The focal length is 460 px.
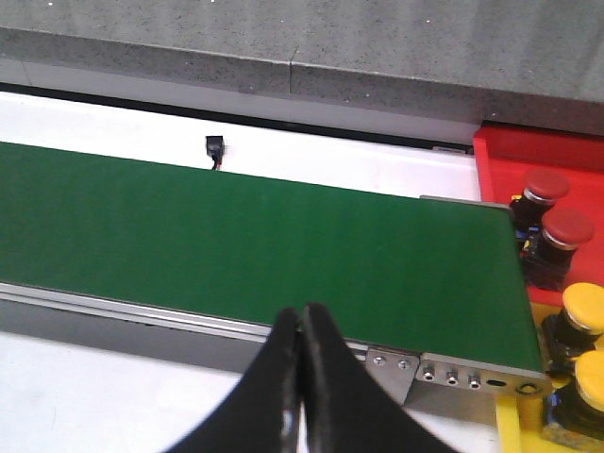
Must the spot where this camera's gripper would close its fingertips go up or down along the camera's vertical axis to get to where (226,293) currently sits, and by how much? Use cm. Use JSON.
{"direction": "down", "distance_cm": 2.2}

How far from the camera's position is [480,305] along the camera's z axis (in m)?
0.323

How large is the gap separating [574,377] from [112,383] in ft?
1.039

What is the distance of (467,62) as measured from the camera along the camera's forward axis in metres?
0.526

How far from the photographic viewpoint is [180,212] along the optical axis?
380mm

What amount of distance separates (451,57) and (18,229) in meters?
0.468

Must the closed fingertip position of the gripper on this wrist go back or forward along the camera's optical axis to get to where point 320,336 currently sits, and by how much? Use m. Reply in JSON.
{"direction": "back", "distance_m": 0.022}

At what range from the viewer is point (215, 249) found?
35.3 cm

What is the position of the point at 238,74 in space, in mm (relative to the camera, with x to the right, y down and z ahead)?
(-70, -163, 538)

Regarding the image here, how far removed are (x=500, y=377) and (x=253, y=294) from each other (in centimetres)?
16.6

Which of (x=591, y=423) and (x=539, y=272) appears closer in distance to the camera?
(x=591, y=423)

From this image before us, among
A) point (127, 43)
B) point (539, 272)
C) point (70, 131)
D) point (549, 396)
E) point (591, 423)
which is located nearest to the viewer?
point (591, 423)

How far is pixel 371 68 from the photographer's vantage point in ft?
1.674

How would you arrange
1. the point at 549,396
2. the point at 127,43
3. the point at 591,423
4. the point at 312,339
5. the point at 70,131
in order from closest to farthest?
the point at 312,339 < the point at 591,423 < the point at 549,396 < the point at 127,43 < the point at 70,131

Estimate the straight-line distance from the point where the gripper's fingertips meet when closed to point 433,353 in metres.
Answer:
0.204

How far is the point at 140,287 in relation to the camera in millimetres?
326

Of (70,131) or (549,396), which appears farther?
(70,131)

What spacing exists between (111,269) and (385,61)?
1.193ft

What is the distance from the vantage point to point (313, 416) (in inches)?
3.18

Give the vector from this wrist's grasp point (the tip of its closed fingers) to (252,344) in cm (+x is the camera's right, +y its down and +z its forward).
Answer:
(-3.5, 5.7, 20.4)

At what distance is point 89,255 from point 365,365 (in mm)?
215

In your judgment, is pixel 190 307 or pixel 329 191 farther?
pixel 329 191

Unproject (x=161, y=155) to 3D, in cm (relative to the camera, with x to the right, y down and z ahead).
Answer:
(-16.1, -7.1, 54.7)

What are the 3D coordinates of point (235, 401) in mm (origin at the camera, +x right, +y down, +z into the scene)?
(-10, 29, 73)

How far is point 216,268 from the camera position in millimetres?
340

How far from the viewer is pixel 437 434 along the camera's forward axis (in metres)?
0.328

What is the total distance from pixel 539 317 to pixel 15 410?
1.304ft
